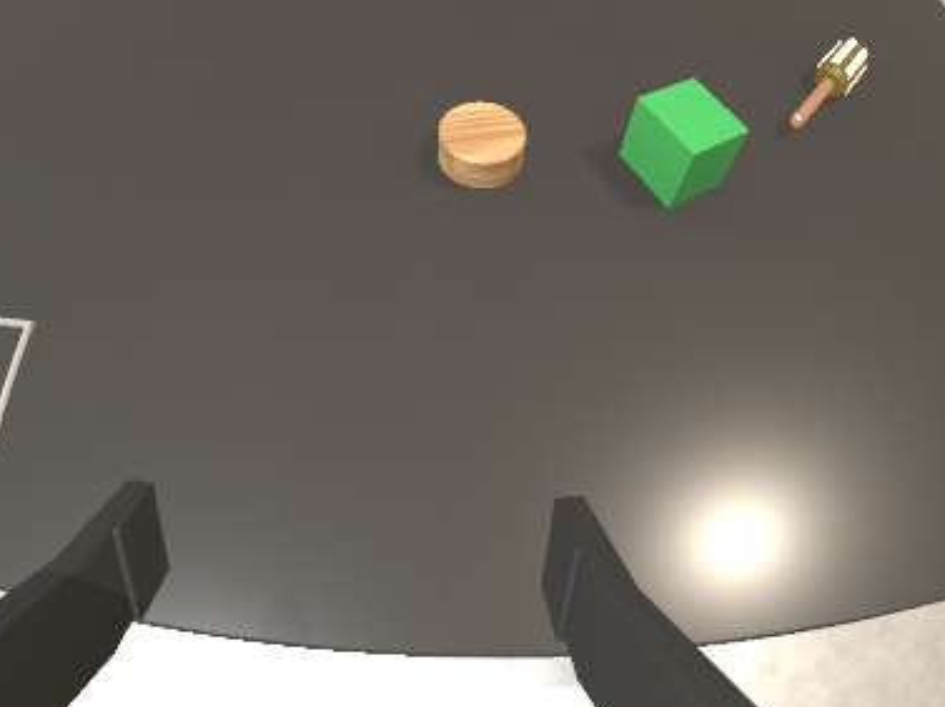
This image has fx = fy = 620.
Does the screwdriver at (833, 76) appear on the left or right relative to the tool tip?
Right!
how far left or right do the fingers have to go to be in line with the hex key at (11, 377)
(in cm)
From here, 18.6 cm left.
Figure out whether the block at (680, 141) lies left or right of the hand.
right
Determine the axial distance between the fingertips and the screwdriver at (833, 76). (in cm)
26.0 cm or so.
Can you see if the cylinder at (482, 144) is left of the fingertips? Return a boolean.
false
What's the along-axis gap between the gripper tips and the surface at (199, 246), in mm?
It's 200 mm.
